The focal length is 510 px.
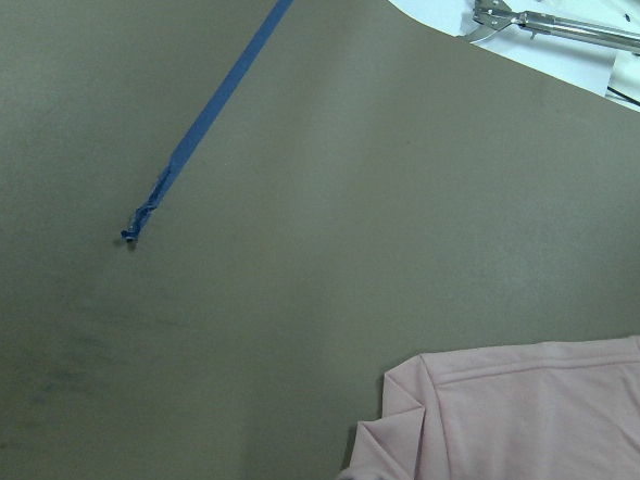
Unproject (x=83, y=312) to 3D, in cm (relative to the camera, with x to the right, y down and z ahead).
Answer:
(-11.4, 3.5, 24.5)

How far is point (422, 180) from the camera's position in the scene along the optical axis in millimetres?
314

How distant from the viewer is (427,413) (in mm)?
246

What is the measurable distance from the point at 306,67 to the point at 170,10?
0.333 feet

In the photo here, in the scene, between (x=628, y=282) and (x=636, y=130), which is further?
(x=636, y=130)

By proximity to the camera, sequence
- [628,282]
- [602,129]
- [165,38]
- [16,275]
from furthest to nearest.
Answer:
[602,129] → [165,38] → [628,282] → [16,275]

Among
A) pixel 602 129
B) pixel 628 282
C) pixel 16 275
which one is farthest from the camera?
pixel 602 129

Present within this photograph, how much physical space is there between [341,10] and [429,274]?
215mm

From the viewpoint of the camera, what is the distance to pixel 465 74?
1.194 ft

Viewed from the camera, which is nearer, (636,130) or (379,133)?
(379,133)

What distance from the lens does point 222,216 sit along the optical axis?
280mm

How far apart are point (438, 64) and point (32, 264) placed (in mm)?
289

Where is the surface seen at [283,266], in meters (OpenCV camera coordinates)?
(-0.020, 0.014, 0.272)

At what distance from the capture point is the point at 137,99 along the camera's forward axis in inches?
12.14

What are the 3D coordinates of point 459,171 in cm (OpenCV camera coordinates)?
(8.9, -4.4, 32.2)

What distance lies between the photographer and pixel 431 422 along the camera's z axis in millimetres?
244

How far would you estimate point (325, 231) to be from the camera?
0.286m

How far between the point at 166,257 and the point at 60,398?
0.264 feet

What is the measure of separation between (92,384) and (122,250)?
0.068m

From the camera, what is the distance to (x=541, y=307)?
285mm

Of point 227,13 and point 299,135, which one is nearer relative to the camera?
point 299,135

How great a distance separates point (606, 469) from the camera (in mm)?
246

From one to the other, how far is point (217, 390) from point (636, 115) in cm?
35.6
